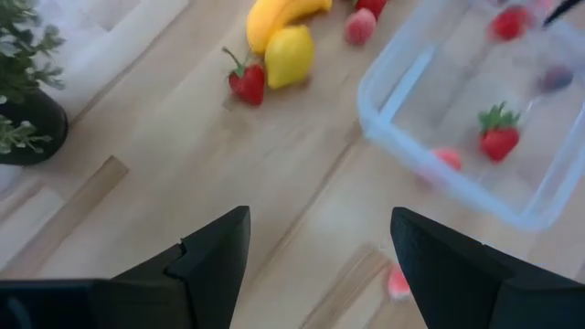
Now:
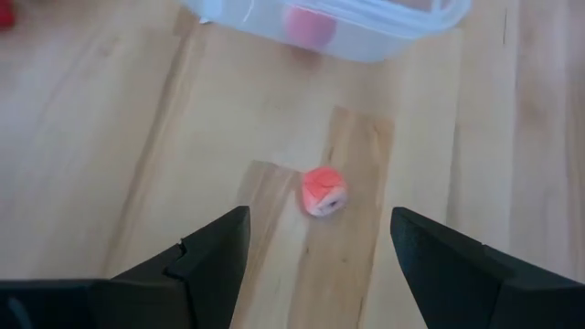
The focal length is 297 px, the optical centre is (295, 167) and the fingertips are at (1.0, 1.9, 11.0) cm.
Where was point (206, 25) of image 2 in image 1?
[366, 140]
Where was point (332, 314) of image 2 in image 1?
out of view
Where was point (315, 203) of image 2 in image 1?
[397, 291]
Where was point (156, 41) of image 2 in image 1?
[332, 140]
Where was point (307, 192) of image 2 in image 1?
[394, 281]
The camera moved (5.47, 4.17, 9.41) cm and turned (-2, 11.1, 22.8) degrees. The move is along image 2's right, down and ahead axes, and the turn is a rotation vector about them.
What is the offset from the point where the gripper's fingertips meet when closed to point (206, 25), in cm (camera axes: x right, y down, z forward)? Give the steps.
Match in image 1: (366, 140)
Lens distortion: small
With the camera's turn undone = (366, 140) rotated by (2, -11.1, -22.8) degrees = (291, 117)
Parallax in y = 117 − 25 = 92 px
Pixels from centre = 117 − 167 = -50 px
Depth = (focal length × move down − pixels from centre × move ahead) ÷ parallax = (297 × 4.17 − (-50) × 9.41) ÷ 92 = (1238.49 − (-470.5)) ÷ 92 = 1708.99 ÷ 92 = 18.6 cm
Right of the camera = (x − centre x) × depth ÷ focal length = (206 − 295) × 18.6 ÷ 297 = -5.6 cm
Down from the camera = (y − centre y) × depth ÷ focal length = (25 − 167) × 18.6 ÷ 297 = -8.9 cm
Offset = (right, down, depth) − fingertips = (-5.6, -8.9, 18.6) − (1.0, 1.9, 11.0) = (-6.6, -10.8, 7.6) cm
If I closed now, would that point be between the fingertips? no
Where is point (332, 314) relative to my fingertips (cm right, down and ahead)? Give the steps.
Match in image 1: out of view, so can't triangulate
Estimated depth ≈ 16.6 cm
Right of the camera = (x − centre x) × depth ÷ focal length = (332 − 295) × 16.6 ÷ 297 = 2.1 cm
Down from the camera = (y − centre y) × depth ÷ focal length = (314 − 167) × 16.6 ÷ 297 = 8.2 cm
Offset = (right, down, depth) − fingertips = (2.1, 8.2, 16.6) − (1.0, 1.9, 11.0) = (1.1, 6.3, 5.6) cm
If I closed now, would that point be between the fingertips? no
